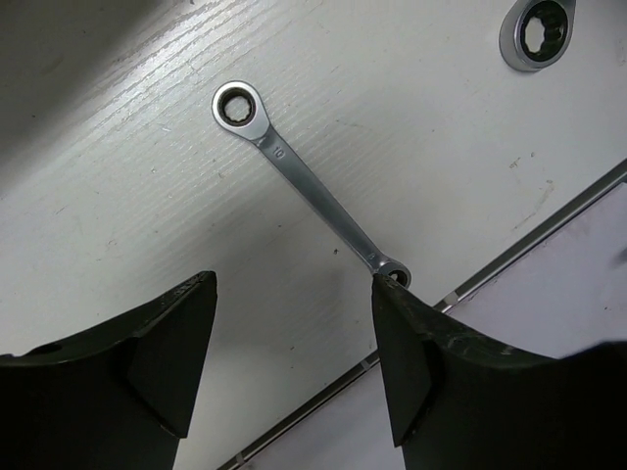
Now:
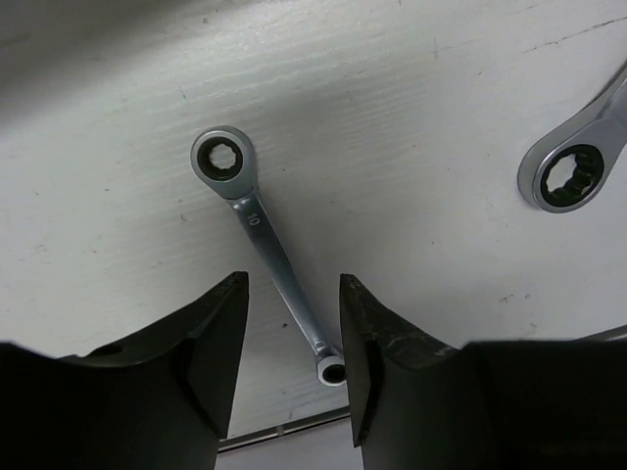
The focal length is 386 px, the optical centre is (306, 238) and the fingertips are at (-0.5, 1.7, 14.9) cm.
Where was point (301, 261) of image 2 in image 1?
[333, 181]
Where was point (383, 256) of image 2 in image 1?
[397, 156]
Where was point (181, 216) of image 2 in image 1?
[219, 174]
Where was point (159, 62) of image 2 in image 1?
[165, 45]
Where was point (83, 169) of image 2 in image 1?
[129, 158]
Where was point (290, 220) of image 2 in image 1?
[309, 148]
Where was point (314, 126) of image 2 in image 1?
[302, 60]
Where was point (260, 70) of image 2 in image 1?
[245, 27]
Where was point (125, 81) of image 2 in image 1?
[143, 71]
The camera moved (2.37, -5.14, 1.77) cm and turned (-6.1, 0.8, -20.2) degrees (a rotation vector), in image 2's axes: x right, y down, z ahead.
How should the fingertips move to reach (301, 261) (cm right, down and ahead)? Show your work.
Same point in image 1: (333, 181)
Lens distortion: small
Without the rotation = (333, 181) rotated by (6.1, -0.8, 20.2) degrees = (354, 151)
Parallax in y = 151 - 261 = -110 px
Pixels from centre = 151 - 238 = -87 px
Depth = (focal length × move down - pixels from centre × move ahead) / parallax = (386 × (-5.14) - (-87) × 1.77) / (-110) = (-1984.04 - (-153.99)) / (-110) = -1830.05 / (-110) = 16.6 cm
Right of the camera = (x - centre x) × depth / focal length = (301 - 306) × 16.6 / 386 = -0.2 cm
Down from the camera = (y - centre y) × depth / focal length = (261 - 238) × 16.6 / 386 = 1.0 cm
Offset = (right, down, depth) - fingertips = (-0.2, 1.0, 16.6) - (-0.5, 1.7, 14.9) = (0.3, -0.7, 1.7) cm
Between the fingers? no
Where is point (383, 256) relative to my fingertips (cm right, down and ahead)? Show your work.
Same point in image 1: (397, 156)
Lens distortion: small
Without the rotation = (397, 156) rotated by (6.1, -0.8, 20.2) degrees = (424, 150)
Parallax in y = 150 - 256 = -106 px
Pixels from centre = 150 - 238 = -88 px
Depth = (focal length × move down - pixels from centre × move ahead) / parallax = (386 × (-5.14) - (-88) × 1.77) / (-106) = (-1984.04 - (-155.76)) / (-106) = -1828.28 / (-106) = 17.2 cm
Right of the camera = (x - centre x) × depth / focal length = (383 - 306) × 17.2 / 386 = 3.4 cm
Down from the camera = (y - centre y) × depth / focal length = (256 - 238) × 17.2 / 386 = 0.8 cm
Offset = (right, down, depth) - fingertips = (3.4, 0.8, 17.2) - (-0.5, 1.7, 14.9) = (3.9, -0.9, 2.3) cm
Between the fingers? no
